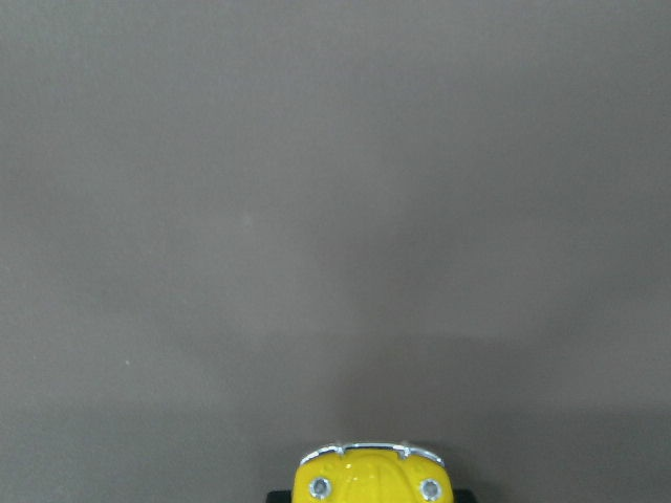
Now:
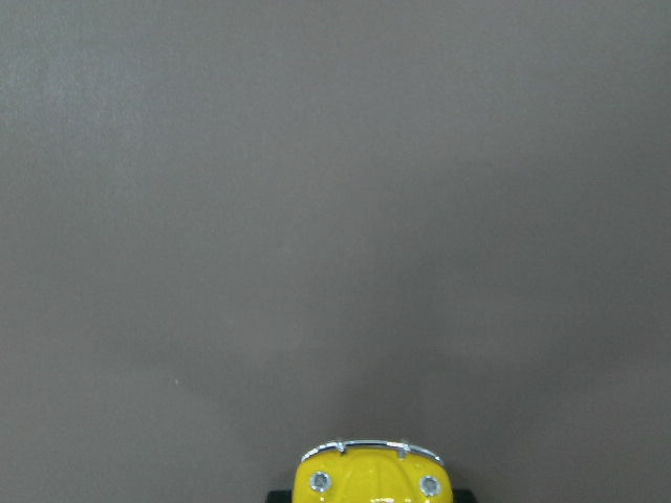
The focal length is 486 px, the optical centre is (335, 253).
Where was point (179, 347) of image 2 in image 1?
[118, 329]
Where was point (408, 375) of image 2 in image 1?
[361, 364]
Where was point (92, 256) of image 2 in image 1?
[12, 226]
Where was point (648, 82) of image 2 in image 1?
[660, 51]
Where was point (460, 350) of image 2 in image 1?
[416, 341]
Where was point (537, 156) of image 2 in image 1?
[523, 134]
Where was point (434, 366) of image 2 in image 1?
[388, 355]
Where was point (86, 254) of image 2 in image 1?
[4, 224]
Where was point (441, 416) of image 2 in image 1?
[391, 403]
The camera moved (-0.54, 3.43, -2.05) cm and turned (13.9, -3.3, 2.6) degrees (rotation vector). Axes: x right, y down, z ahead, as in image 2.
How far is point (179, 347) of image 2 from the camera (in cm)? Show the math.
Same point in image 1: (118, 329)
Lens distortion: small
Without the rotation = (118, 329) rotated by (-13.9, 3.3, -2.6) degrees = (143, 464)
Disparity in y = 464 − 347 = 117 px
Pixels from centre = 464 − 253 = 211 px
Depth = (focal length × move down − pixels from centre × move ahead) ÷ disparity = (486 × 3.43 − 211 × (-2.05)) ÷ 117 = (1666.98 − (-432.55)) ÷ 117 = 2099.53 ÷ 117 = 17.9 cm
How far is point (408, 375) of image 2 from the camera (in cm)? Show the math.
Same point in image 1: (361, 364)
Lens distortion: small
Without the rotation = (361, 364) rotated by (-13.9, 3.3, -2.6) degrees = (401, 497)
Disparity in y = 497 − 375 = 122 px
Pixels from centre = 497 − 253 = 244 px
Depth = (focal length × move down − pixels from centre × move ahead) ÷ disparity = (486 × 3.43 − 244 × (-2.05)) ÷ 122 = (1666.98 − (-500.2)) ÷ 122 = 2167.18 ÷ 122 = 17.8 cm
